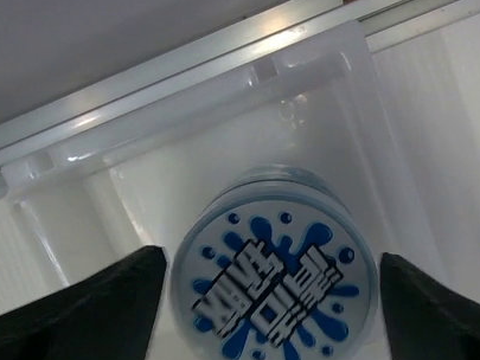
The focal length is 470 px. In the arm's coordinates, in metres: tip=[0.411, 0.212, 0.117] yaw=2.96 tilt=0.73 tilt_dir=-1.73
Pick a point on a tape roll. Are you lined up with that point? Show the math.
Tape roll: pixel (270, 294)
Where the gripper would land if it went straight down: (269, 258)
Error right in the image ≈ 0.000 m
Error up in the image ≈ -0.012 m
Image right, in the arm's axes = (cos(yaw), sin(yaw)) = (cos(2.96), sin(2.96)) = (-0.984, 0.181)
Image up, in the arm's axes = (-sin(yaw), cos(yaw)) = (-0.181, -0.984)
Move = error right × image right + error up × image up = 0.000 × (-0.984, 0.181) + (-0.012) × (-0.181, -0.984) = (0.002, 0.012) m
Goal = tip + move = (0.411, 0.212) + (0.002, 0.012) = (0.413, 0.224) m
Length of the move = √(0.002² + 0.012²) = 0.012 m
Lined up (within 0.02 m)? 0.012 < 0.02, so yes
